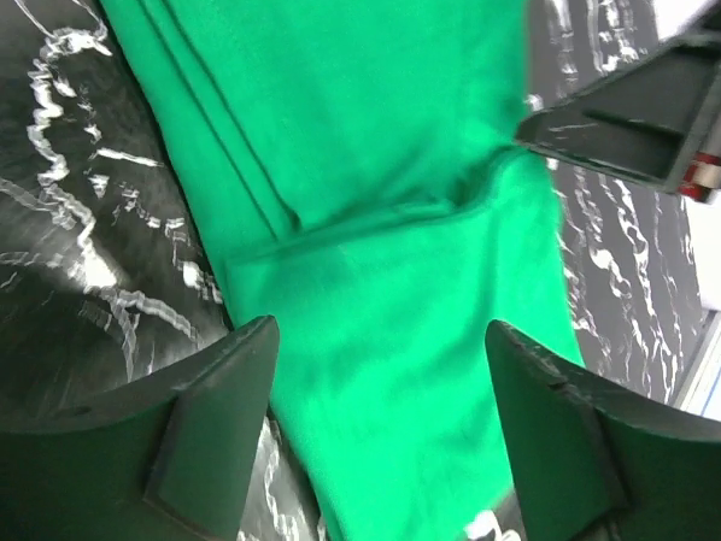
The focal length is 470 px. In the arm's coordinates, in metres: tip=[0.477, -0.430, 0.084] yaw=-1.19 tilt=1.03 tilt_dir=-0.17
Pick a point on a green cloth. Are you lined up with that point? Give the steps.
Green cloth: pixel (339, 115)
Spot straight below the gripper: (295, 312)
Offset right in the picture: about 0.023 m
Offset up in the picture: about 0.084 m
Picture right, in the arm's axes = (cos(yaw), sin(yaw)) = (cos(-1.19), sin(-1.19)) = (0.372, -0.928)
Picture up, in the arm's axes = (-sin(yaw), cos(yaw)) = (0.928, 0.372)
Move = offset right * picture right + offset up * picture up = 0.023 * (0.372, -0.928) + 0.084 * (0.928, 0.372) = (0.087, 0.010) m
New position = tip + move = (0.477, -0.430) + (0.087, 0.010) = (0.564, -0.420) m
Length of the move = sqrt(0.087^2 + 0.010^2) = 0.088 m
Lined up (within 0.02 m)? 0.088 >= 0.02, so no
